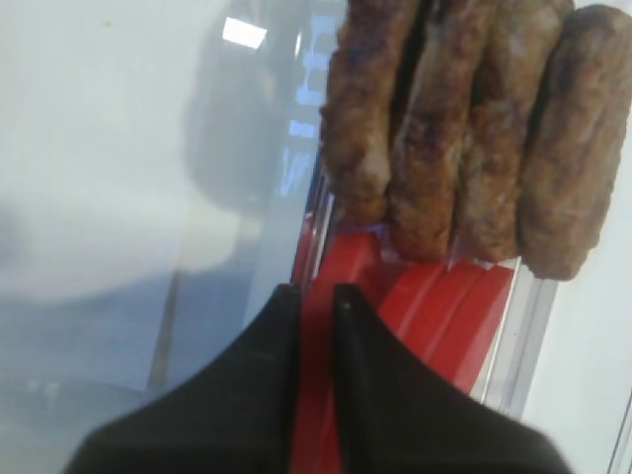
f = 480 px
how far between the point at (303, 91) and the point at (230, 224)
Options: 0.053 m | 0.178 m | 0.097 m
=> 0.053 m
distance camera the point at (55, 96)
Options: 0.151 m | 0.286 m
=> 0.151 m
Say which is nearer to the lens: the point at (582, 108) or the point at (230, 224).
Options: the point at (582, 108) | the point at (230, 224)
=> the point at (582, 108)
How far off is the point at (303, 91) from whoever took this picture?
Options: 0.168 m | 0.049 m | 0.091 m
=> 0.168 m
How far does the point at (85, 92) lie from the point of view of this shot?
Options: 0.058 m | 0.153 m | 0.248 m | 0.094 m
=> 0.153 m
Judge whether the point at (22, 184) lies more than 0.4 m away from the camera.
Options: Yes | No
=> No
